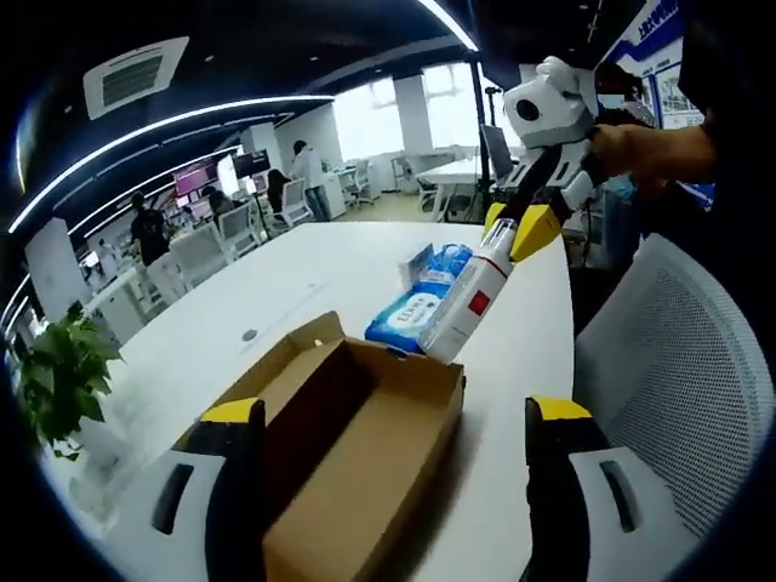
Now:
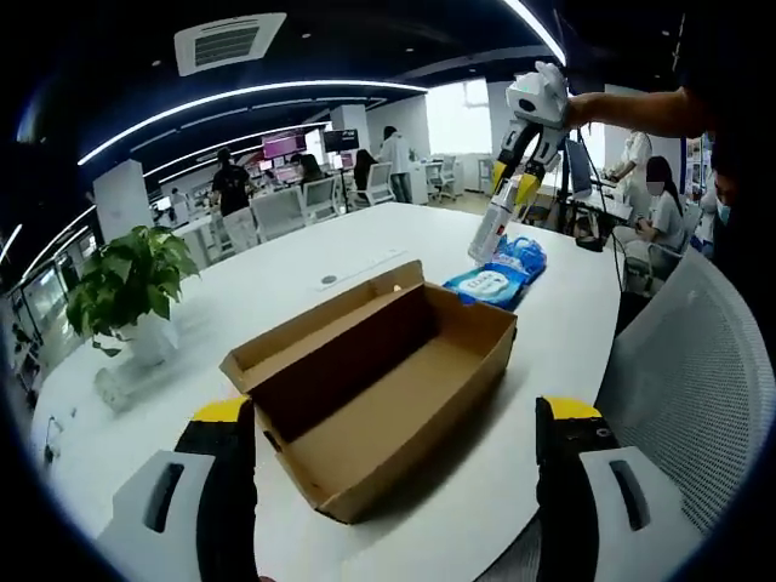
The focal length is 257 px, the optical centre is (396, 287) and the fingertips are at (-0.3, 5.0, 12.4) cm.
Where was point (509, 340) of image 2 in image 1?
[461, 387]
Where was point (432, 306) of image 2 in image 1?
[362, 360]
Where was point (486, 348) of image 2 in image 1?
[441, 402]
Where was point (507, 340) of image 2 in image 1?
[459, 388]
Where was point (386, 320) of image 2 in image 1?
[317, 384]
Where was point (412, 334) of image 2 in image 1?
[351, 391]
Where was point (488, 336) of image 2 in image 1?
[435, 387]
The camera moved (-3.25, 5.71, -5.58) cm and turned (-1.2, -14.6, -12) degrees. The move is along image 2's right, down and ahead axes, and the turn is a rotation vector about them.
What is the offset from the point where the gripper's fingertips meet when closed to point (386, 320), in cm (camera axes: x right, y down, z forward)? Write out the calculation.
Match in image 1: (317, 384)
Lens distortion: too large to triangulate
Depth ≈ 34.3 cm
Right of the camera = (x - centre x) · depth / focal length = (386 - 396) · 34.3 / 257 = -1.3 cm
Down from the camera = (y - centre y) · depth / focal length = (320 - 287) · 34.3 / 257 = 4.4 cm
Offset = (right, down, depth) - fingertips = (-1.3, 4.4, 34.3) - (-0.3, 5.0, 12.4) = (-1.0, -0.6, 21.9) cm
Is that point where the fingertips would close? no
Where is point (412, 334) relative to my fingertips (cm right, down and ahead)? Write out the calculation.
Match in image 1: (351, 391)
Lens distortion: too large to triangulate
Depth ≈ 38.6 cm
Right of the camera = (x - centre x) · depth / focal length = (412 - 396) · 38.6 / 257 = 2.4 cm
Down from the camera = (y - centre y) · depth / focal length = (334 - 287) · 38.6 / 257 = 7.1 cm
Offset = (right, down, depth) - fingertips = (2.4, 7.1, 38.6) - (-0.3, 5.0, 12.4) = (2.7, 2.1, 26.2) cm
Is that point where the fingertips would close? no
